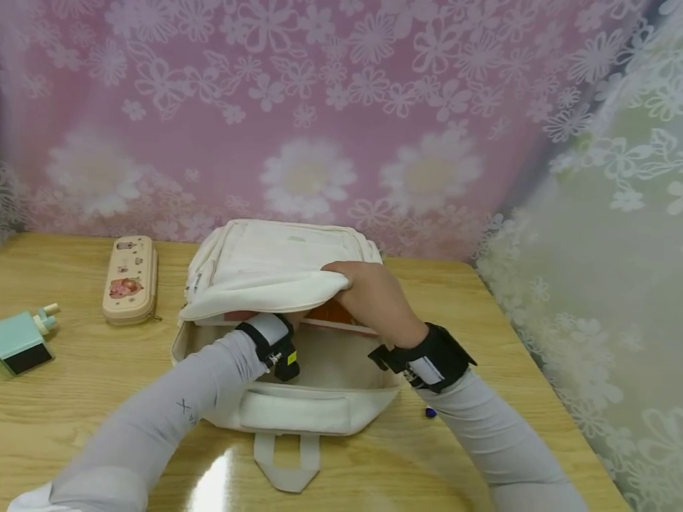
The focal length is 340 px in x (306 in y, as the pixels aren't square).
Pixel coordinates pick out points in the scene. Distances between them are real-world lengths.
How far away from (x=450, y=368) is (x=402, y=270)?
1.455 feet

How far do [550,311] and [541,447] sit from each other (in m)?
0.324

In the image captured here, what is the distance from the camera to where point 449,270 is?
82.0cm

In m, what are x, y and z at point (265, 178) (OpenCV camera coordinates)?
(-0.145, -0.164, 0.641)

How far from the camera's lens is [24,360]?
409 mm

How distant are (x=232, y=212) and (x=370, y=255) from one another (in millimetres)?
299

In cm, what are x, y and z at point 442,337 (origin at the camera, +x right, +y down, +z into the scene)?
(9.8, 8.9, 35.8)

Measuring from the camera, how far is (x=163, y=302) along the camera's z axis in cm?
57.8

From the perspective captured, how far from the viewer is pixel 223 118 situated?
53.2 cm

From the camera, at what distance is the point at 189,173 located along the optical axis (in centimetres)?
59.7

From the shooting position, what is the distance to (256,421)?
16.06 inches

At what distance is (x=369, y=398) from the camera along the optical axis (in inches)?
18.45

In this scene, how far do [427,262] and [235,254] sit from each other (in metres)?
0.465

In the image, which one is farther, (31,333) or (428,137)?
(428,137)

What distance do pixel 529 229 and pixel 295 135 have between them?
0.470m

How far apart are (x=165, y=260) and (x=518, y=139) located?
0.694 m

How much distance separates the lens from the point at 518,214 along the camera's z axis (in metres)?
0.710

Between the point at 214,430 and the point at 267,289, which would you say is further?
the point at 214,430

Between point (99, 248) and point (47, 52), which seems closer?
point (47, 52)

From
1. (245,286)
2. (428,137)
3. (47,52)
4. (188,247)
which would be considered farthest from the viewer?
(188,247)

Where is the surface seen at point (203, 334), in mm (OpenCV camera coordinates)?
(-217, 138, 514)

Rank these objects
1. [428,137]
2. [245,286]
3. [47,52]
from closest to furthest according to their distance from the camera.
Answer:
1. [245,286]
2. [47,52]
3. [428,137]

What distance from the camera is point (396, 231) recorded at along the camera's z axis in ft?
2.536
